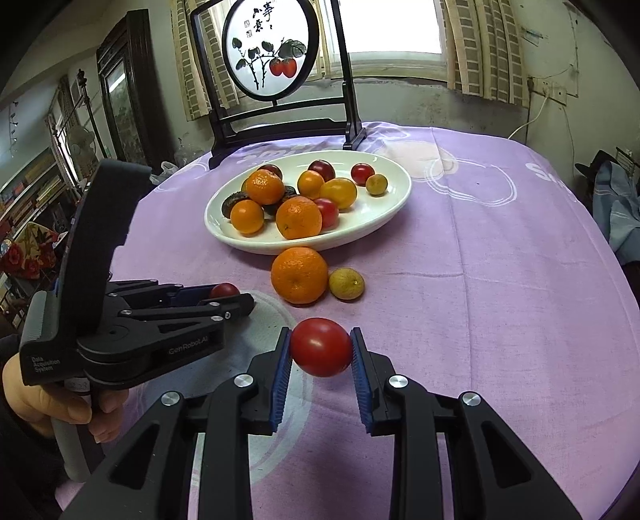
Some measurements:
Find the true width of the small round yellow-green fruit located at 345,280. 3 cm
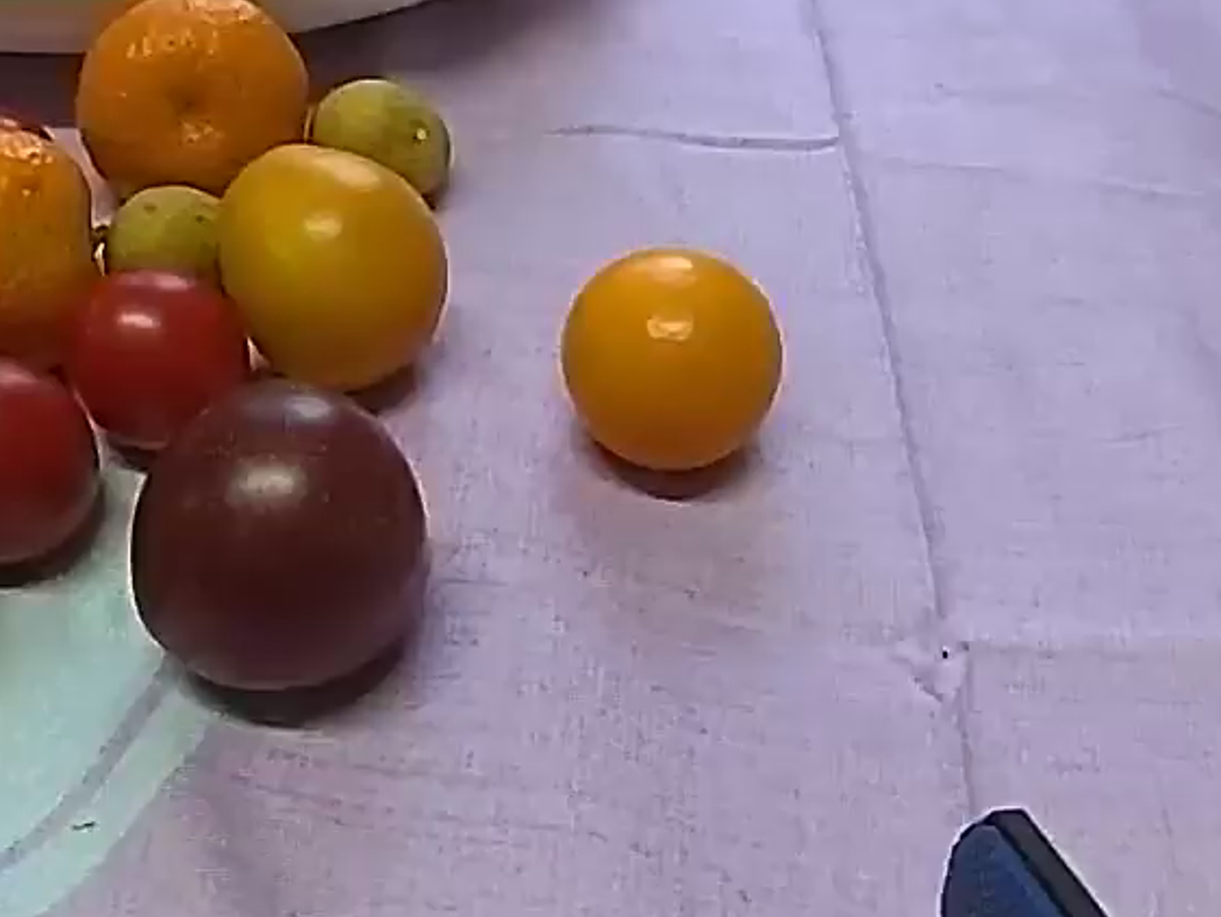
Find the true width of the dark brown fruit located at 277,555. 4 cm
